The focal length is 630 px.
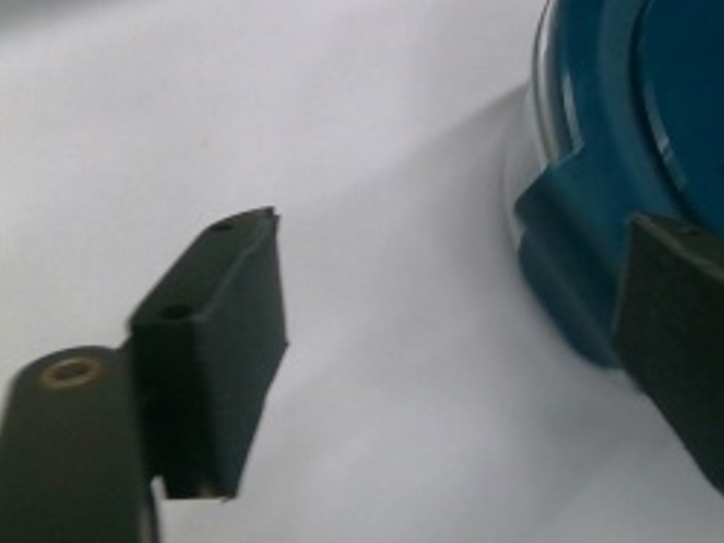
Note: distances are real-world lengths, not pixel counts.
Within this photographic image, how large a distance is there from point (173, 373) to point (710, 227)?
0.10 m

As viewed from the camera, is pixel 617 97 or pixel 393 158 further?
pixel 393 158

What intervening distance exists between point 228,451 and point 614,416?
13.3 centimetres

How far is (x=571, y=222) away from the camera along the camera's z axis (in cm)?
11.2

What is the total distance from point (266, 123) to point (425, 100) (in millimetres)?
52

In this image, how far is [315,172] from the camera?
186 mm

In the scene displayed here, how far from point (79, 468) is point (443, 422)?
11.9cm

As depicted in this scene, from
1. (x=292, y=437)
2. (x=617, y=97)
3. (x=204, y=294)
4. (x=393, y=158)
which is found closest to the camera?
(x=204, y=294)

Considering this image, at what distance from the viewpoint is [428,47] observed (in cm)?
21.0

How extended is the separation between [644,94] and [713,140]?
0.060ft

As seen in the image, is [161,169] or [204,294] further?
[161,169]

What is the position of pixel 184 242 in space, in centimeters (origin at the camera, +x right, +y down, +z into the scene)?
(-4.7, -0.8, 17.1)

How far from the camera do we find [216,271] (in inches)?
3.42

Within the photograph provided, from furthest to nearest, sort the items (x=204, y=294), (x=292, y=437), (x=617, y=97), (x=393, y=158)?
(x=393, y=158), (x=292, y=437), (x=617, y=97), (x=204, y=294)

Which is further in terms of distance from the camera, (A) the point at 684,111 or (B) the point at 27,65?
(B) the point at 27,65

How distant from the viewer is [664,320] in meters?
0.09

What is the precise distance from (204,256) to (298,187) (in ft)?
0.31

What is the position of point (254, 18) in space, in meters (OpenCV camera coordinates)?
(-0.033, -0.079, 0.200)

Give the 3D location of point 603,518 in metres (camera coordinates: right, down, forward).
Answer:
(0.066, 0.067, 0.167)

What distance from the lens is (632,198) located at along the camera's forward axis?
0.11m

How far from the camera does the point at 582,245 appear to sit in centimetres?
11.2

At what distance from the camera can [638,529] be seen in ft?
0.55

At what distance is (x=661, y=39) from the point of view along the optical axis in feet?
0.45
